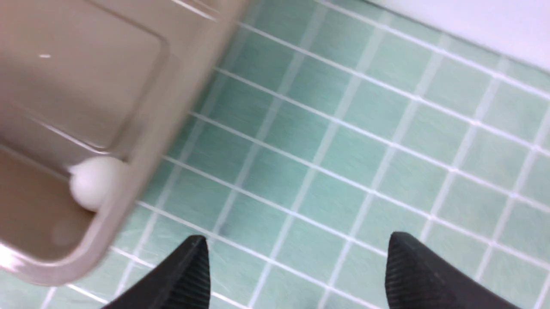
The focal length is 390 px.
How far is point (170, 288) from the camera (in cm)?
8.6
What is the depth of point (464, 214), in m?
0.292
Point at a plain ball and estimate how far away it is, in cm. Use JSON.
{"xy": [96, 175], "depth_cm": 26.7}
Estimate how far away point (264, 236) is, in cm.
29.5
